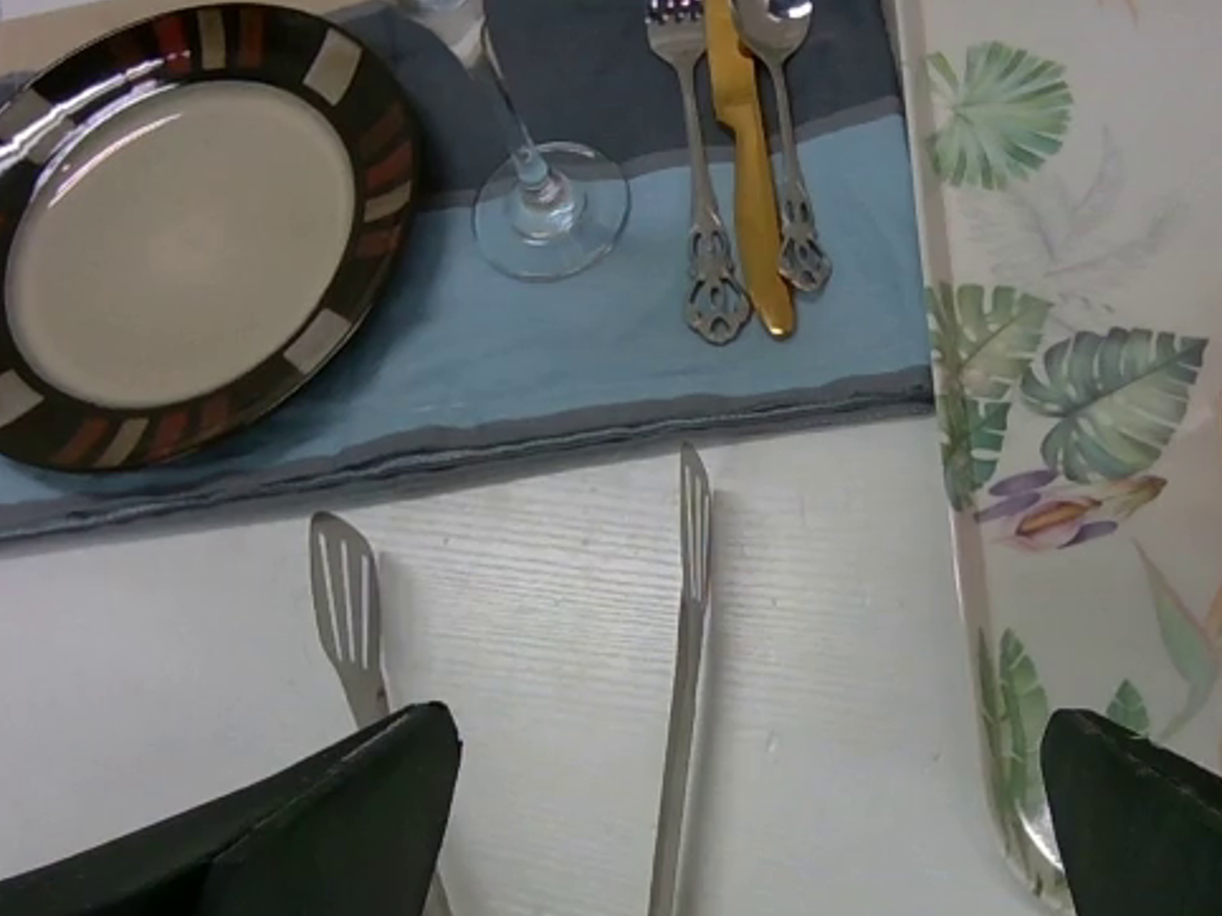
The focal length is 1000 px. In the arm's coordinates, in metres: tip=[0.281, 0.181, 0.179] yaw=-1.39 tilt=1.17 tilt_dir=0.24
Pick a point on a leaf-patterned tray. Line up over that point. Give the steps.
Leaf-patterned tray: at (1132, 150)
Where the gripper would land: (835, 824)
Offset right in the image ≈ 0.118 m
Offset up in the image ≈ 0.244 m
Image right, in the arm's axes = (cos(yaw), sin(yaw)) = (cos(-1.39), sin(-1.39)) = (0.180, -0.984)
Image up, in the arm's axes = (-sin(yaw), cos(yaw)) = (0.984, 0.180)
Move = offset right × image right + offset up × image up = 0.118 × (0.180, -0.984) + 0.244 × (0.984, 0.180) = (0.261, -0.072) m
Target = tip + move = (0.281, 0.181) + (0.261, -0.072) = (0.542, 0.109) m
Distance to move = √(0.261² + (-0.072)²) = 0.271 m
Lined up before the move (within 0.02 m)? 0.271 ≥ 0.02, so no
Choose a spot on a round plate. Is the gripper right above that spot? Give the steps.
Round plate: at (175, 221)
Where the gripper would land: (835, 824)
Offset right in the image ≈ -0.270 m
Offset up in the image ≈ 0.250 m
Image right, in the arm's axes = (cos(yaw), sin(yaw)) = (cos(-1.39), sin(-1.39)) = (0.180, -0.984)
Image up, in the arm's axes = (-sin(yaw), cos(yaw)) = (0.984, 0.180)
Move = offset right × image right + offset up × image up = -0.270 × (0.180, -0.984) + 0.250 × (0.984, 0.180) = (0.197, 0.311) m
Target = tip + move = (0.281, 0.181) + (0.197, 0.311) = (0.478, 0.492) m
Distance to move = √(0.197² + 0.311²) = 0.368 m
Lined up (within 0.02 m)? 0.368 ≥ 0.02, so no
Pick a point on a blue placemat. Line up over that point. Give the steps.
Blue placemat: at (479, 368)
Where the gripper would land: (835, 824)
Offset right in the image ≈ -0.130 m
Offset up in the image ≈ 0.170 m
Image right, in the arm's axes = (cos(yaw), sin(yaw)) = (cos(-1.39), sin(-1.39)) = (0.180, -0.984)
Image up, in the arm's axes = (-sin(yaw), cos(yaw)) = (0.984, 0.180)
Move = offset right × image right + offset up × image up = -0.130 × (0.180, -0.984) + 0.170 × (0.984, 0.180) = (0.144, 0.159) m
Target = tip + move = (0.281, 0.181) + (0.144, 0.159) = (0.425, 0.340) m
Distance to move = √(0.144² + 0.159²) = 0.215 m
Lined up before the move (within 0.02 m)? 0.215 ≥ 0.02, so no
